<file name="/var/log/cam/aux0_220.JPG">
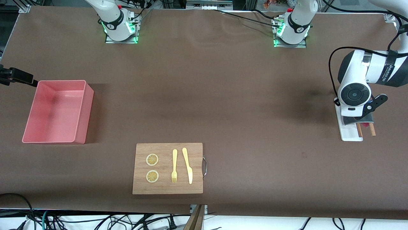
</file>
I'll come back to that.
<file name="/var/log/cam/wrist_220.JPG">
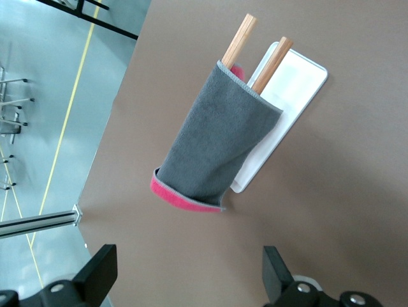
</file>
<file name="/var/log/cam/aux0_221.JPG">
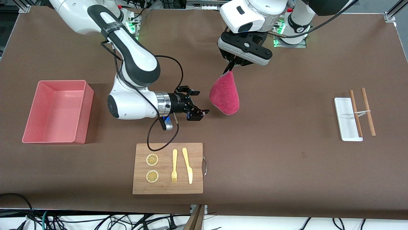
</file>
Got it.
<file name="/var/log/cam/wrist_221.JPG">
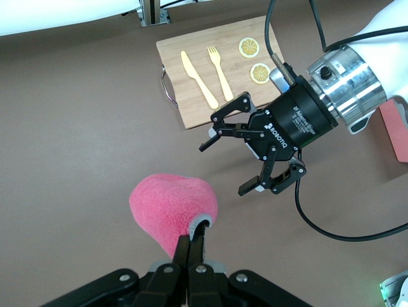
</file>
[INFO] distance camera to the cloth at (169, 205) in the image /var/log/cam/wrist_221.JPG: 18 centimetres
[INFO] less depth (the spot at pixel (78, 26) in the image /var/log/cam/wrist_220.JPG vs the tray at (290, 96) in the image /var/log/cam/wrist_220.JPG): The tray at (290, 96) in the image /var/log/cam/wrist_220.JPG
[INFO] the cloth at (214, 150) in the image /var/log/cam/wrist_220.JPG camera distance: 34 centimetres
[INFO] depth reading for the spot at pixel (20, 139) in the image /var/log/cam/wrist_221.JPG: 58 centimetres
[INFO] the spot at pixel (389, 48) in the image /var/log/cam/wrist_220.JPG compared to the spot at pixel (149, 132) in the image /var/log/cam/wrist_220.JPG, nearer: The spot at pixel (389, 48) in the image /var/log/cam/wrist_220.JPG
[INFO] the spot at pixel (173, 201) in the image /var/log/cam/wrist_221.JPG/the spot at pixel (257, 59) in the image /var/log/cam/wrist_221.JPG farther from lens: The spot at pixel (257, 59) in the image /var/log/cam/wrist_221.JPG
